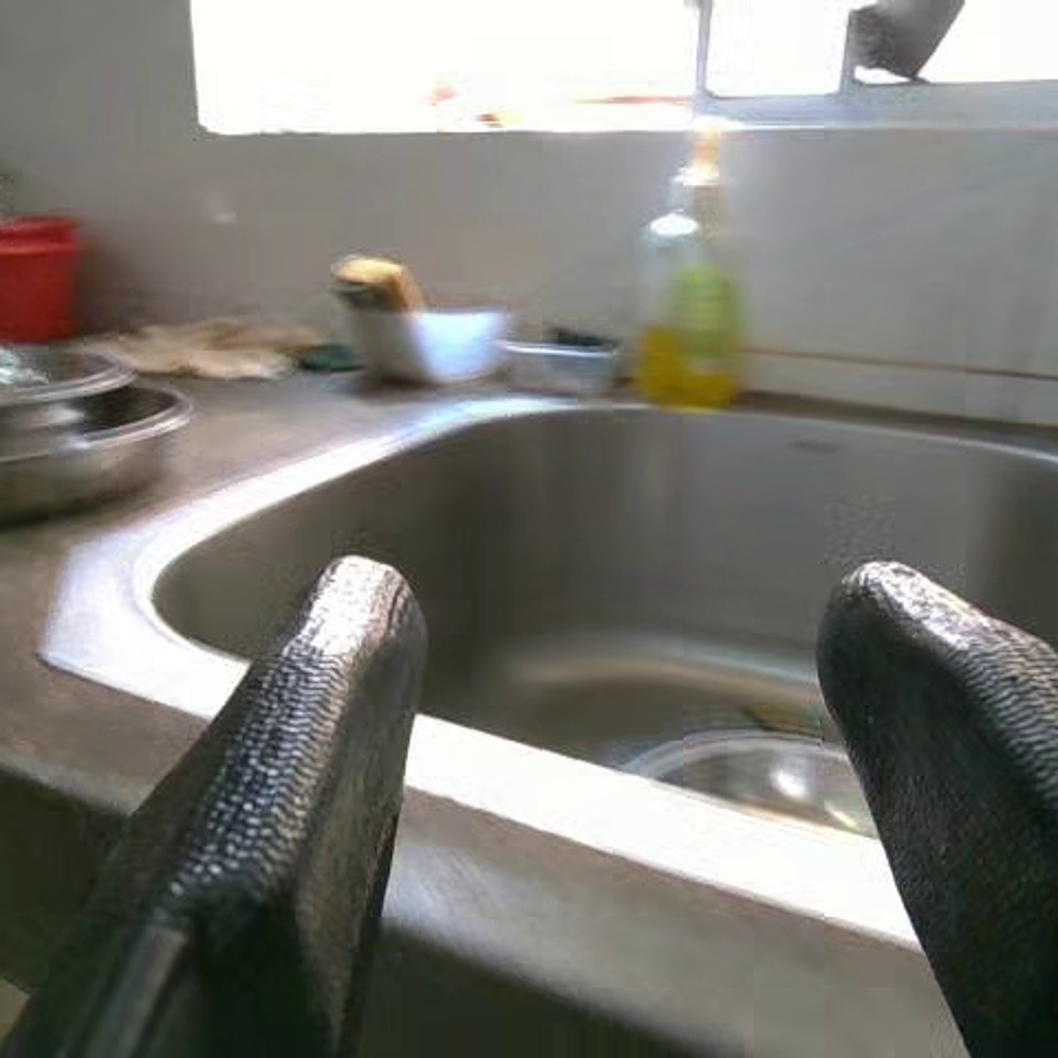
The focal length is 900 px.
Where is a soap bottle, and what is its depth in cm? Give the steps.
Location: (691, 342)
Edges: (687, 164), (687, 406)
Apparent span = 406 - 164 = 242 px
Physical span ≈ 16.2 cm
Depth = focal length * physical span / apparent span = 900 * 16.2 / 242 = 60.2 cm
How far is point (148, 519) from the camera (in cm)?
38.4
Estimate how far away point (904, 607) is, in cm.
8.8
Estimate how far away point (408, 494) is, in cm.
52.2
